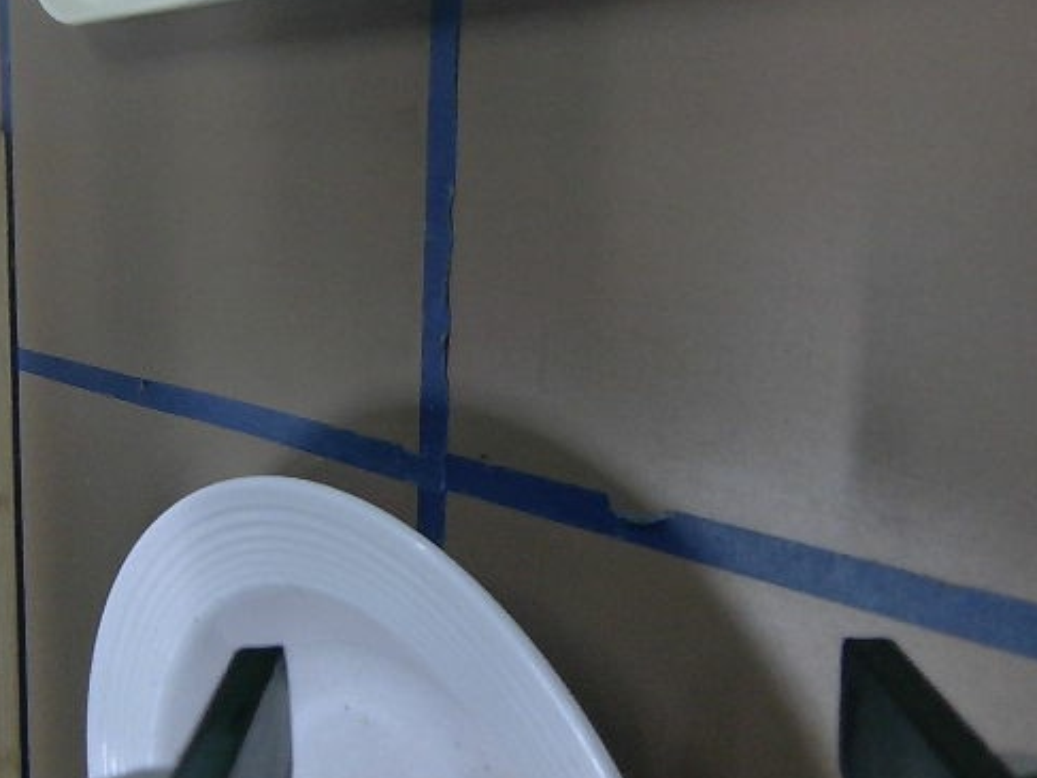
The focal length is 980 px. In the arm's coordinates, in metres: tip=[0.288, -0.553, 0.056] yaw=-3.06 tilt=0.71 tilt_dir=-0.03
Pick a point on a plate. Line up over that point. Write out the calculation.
Plate: pixel (431, 715)
Where the gripper would land: (720, 596)
Offset right in the image ≈ -0.076 m
Offset up in the image ≈ -0.042 m
Image right, in the arm's axes = (cos(yaw), sin(yaw)) = (cos(-3.06), sin(-3.06)) = (-0.997, -0.082)
Image up, in the arm's axes = (-sin(yaw), cos(yaw)) = (0.082, -0.997)
Move = offset right × image right + offset up × image up = -0.076 × (-0.997, -0.082) + (-0.042) × (0.082, -0.997) = (0.072, 0.048) m
New position = tip + move = (0.288, -0.553) + (0.072, 0.048) = (0.360, -0.505) m
Distance to move = √(0.072² + 0.048²) = 0.087 m
Already lined up (within 0.02 m)? 0.087 ≥ 0.02, so no
